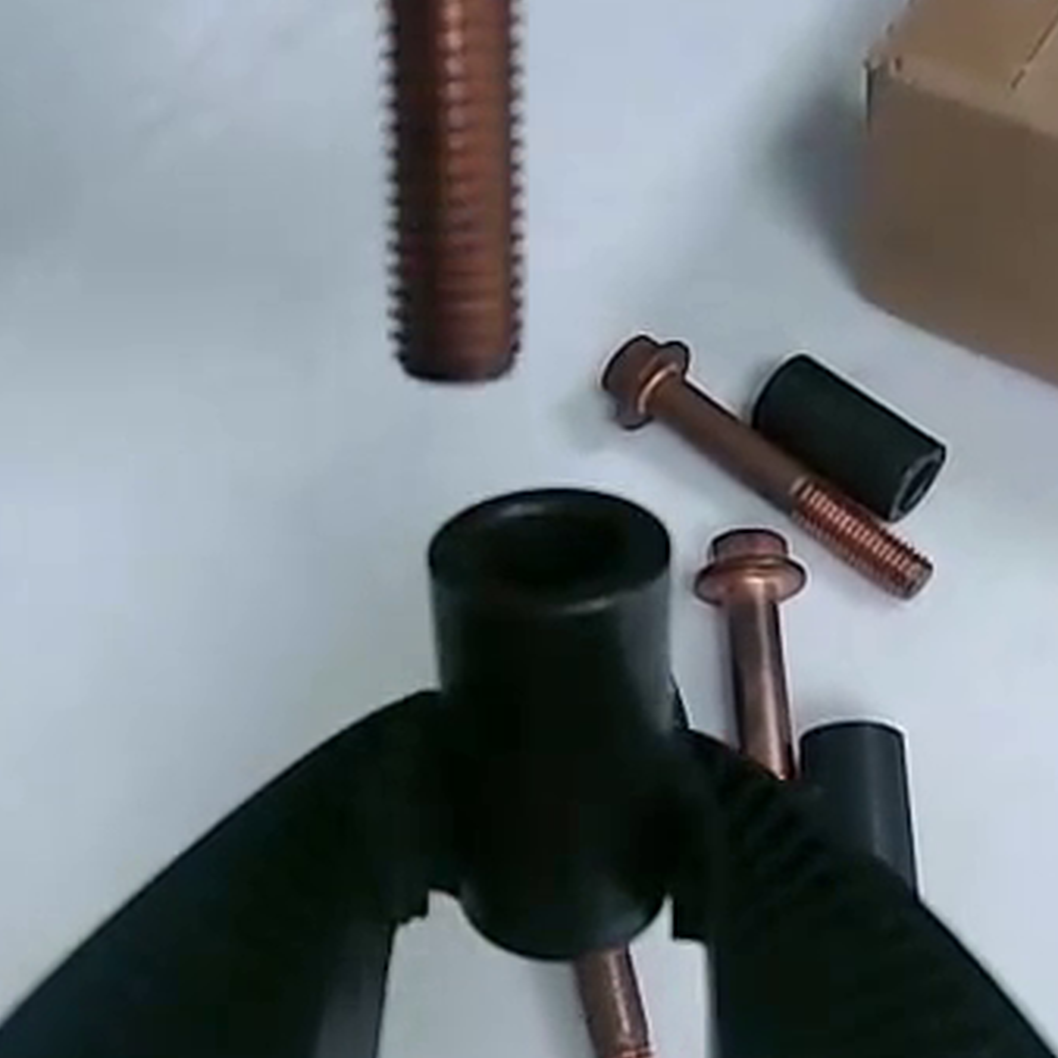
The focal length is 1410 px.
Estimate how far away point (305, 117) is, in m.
0.343
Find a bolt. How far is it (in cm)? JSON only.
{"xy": [646, 380], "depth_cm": 28.0}
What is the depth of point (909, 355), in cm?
29.1
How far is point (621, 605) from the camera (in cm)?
11.1
